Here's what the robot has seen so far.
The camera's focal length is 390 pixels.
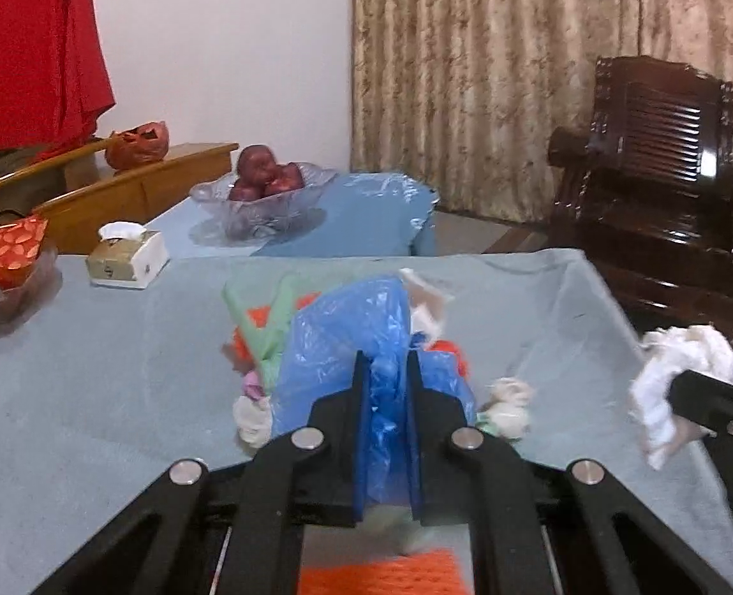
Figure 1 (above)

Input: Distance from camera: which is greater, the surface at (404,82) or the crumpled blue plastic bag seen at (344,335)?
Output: surface at (404,82)
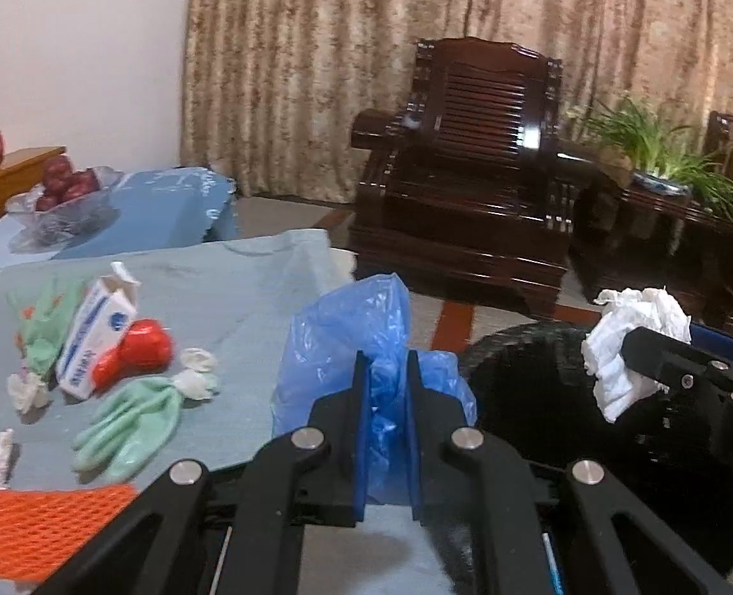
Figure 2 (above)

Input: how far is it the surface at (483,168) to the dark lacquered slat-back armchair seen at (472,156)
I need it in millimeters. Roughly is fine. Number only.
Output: 72
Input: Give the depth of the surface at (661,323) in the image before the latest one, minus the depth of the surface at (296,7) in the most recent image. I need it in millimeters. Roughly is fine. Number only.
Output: -644
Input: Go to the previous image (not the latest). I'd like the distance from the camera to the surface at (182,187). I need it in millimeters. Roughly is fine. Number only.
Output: 1258
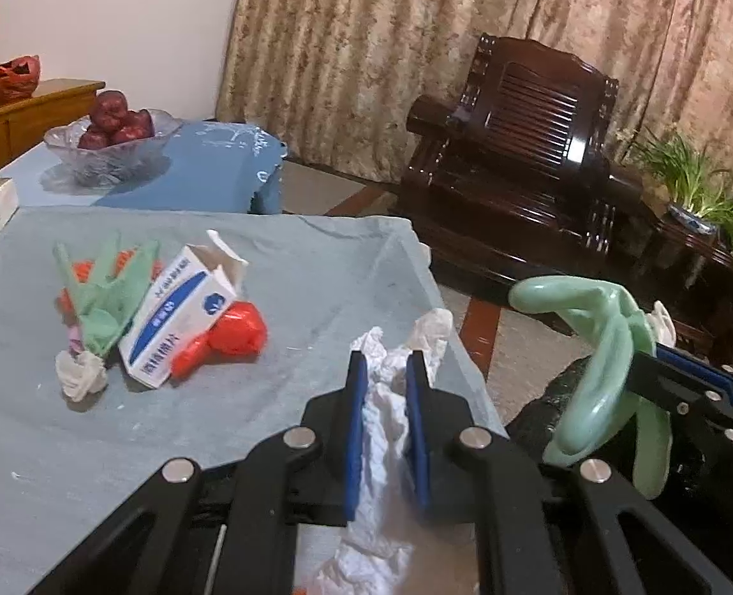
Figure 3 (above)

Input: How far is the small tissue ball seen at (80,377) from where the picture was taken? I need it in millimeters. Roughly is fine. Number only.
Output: 227
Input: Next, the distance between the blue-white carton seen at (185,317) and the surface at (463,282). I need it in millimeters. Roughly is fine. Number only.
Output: 1296
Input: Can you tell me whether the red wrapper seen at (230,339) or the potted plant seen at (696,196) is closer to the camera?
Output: red wrapper
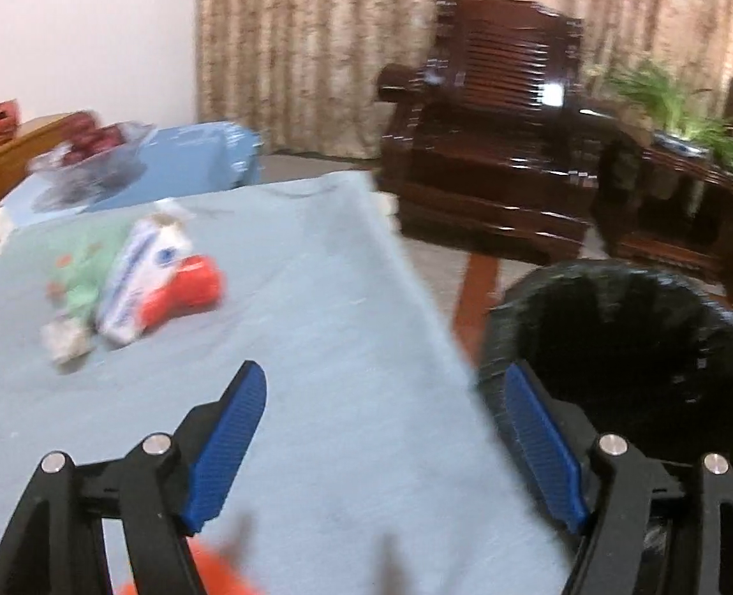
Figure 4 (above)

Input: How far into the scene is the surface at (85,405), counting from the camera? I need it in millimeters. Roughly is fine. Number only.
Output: 244
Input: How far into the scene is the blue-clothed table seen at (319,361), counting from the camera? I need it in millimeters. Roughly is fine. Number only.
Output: 300
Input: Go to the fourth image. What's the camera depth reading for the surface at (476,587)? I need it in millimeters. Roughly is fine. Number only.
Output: 163
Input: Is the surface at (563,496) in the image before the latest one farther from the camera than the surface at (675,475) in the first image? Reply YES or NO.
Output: NO
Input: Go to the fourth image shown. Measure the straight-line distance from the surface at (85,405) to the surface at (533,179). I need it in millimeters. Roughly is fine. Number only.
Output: 1290
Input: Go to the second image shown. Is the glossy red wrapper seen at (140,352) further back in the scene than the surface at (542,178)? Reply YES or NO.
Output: NO
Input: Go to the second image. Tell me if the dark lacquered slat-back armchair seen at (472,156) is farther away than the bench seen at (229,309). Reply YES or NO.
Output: YES
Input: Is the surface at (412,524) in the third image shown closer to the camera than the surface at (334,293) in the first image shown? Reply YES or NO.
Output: YES
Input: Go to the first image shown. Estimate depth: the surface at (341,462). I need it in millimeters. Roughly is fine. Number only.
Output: 75
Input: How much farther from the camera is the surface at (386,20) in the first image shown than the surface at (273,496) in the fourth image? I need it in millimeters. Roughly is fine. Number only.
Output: 1771
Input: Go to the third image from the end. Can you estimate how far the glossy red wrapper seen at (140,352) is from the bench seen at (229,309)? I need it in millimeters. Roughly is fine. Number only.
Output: 128
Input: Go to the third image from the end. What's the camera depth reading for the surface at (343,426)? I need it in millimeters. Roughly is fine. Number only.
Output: 84
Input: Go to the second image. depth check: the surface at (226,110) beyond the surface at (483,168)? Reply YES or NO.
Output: YES
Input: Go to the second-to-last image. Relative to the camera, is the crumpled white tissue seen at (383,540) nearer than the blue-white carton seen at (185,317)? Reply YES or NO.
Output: YES
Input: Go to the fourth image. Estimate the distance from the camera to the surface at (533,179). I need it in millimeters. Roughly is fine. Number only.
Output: 1166
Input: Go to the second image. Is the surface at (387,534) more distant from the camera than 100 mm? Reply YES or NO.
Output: YES
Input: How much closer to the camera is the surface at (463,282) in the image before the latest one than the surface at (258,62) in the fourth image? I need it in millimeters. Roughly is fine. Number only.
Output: 515
